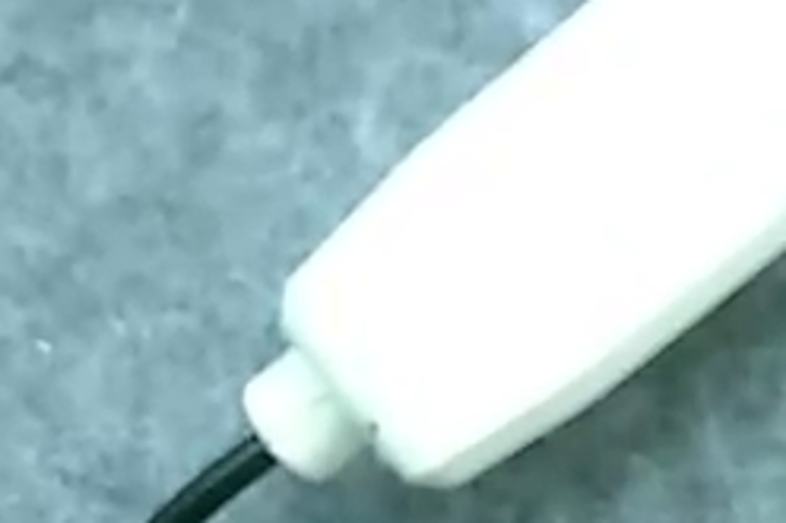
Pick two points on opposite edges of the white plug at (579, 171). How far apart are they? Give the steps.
Physical size ≈ 2.1 cm
Edge pixels: (500, 77), (701, 315)
Size in the image = √((701 − 500)² + (315 − 77)²) = 312 px
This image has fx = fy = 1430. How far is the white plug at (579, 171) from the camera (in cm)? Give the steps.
Distance = focal length × physical size ÷ size in the image = 1430 × 2.1 ÷ 312 = 9.6 cm
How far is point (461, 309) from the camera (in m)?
0.098
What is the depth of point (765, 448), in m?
0.123
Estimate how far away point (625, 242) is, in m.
0.096
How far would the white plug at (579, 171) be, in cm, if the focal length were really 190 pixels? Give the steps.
Distance = focal length × physical size ÷ size in the image = 190 × 2.1 ÷ 312 = 1.3 cm
